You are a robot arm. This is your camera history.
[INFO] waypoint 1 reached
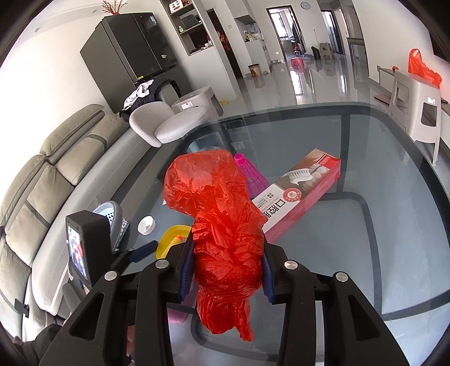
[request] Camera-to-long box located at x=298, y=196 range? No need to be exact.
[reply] Approximately 20 cm.
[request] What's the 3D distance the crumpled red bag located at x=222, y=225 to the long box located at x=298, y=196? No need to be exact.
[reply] Approximately 14 cm.
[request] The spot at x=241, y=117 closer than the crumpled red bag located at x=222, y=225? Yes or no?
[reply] No.
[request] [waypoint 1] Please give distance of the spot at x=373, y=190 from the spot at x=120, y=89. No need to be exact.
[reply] Approximately 205 cm.
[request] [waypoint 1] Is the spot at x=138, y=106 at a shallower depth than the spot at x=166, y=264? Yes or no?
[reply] No.
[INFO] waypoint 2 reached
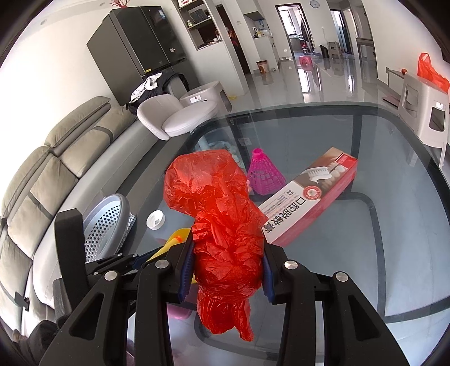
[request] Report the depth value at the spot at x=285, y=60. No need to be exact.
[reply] Approximately 363 cm.
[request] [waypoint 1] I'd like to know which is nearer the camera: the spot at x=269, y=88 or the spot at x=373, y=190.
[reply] The spot at x=373, y=190.
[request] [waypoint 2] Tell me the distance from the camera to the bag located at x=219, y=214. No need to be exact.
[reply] Approximately 10 cm.
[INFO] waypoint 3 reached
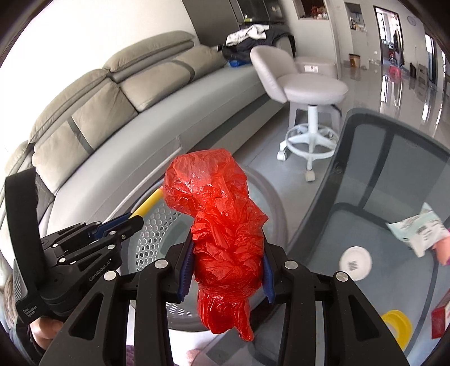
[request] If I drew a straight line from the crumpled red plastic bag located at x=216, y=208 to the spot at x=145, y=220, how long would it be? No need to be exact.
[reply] Approximately 25 cm.
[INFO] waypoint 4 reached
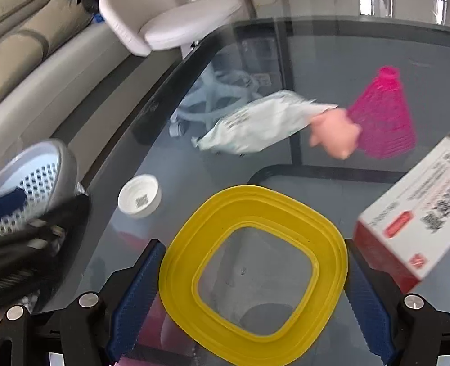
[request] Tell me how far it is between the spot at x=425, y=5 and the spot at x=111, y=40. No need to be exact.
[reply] Approximately 266 cm.
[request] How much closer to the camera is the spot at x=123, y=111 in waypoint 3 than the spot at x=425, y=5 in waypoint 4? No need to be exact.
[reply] 86 cm.
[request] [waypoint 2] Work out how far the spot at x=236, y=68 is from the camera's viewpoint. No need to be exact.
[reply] Approximately 182 cm.
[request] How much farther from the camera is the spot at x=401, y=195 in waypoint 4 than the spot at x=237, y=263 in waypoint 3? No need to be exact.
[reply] 5 cm.
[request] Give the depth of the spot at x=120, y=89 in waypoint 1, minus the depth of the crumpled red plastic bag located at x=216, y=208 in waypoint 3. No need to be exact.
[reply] 123 cm.
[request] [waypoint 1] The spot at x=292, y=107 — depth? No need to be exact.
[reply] Approximately 46 cm.
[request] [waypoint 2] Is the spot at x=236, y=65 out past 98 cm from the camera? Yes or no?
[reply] Yes.
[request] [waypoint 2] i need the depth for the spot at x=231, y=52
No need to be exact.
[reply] Approximately 170 cm.
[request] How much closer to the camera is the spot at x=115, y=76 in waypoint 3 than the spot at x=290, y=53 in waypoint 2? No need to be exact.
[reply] 271 cm.
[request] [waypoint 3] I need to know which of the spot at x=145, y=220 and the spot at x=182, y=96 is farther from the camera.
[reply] The spot at x=182, y=96.
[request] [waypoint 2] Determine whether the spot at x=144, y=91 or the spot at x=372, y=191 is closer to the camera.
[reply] The spot at x=372, y=191.
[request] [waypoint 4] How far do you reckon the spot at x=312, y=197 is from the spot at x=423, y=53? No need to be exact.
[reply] Approximately 33 cm.
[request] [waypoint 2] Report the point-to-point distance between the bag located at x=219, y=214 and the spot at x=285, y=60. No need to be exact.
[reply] Approximately 542 cm.
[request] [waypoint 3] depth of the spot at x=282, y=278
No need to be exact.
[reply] Approximately 7 cm.
